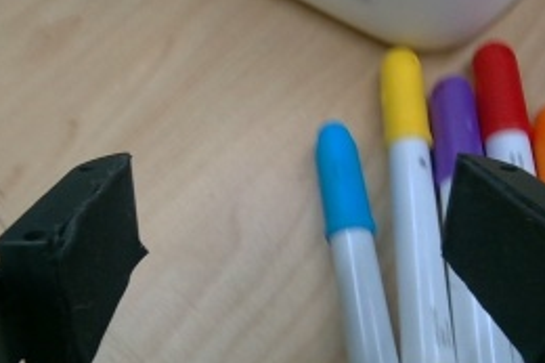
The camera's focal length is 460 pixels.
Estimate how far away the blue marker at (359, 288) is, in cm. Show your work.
True size ≈ 1.4 cm
Endpoints: (340, 292), (383, 284)
Apparent size = √((383 - 340)² + (292 - 284)²) = 44 px
Depth = focal length × true size / apparent size = 460 × 1.4 / 44 = 14.6 cm
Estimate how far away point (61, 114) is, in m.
0.222
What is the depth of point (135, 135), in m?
0.207
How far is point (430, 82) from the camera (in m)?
0.192
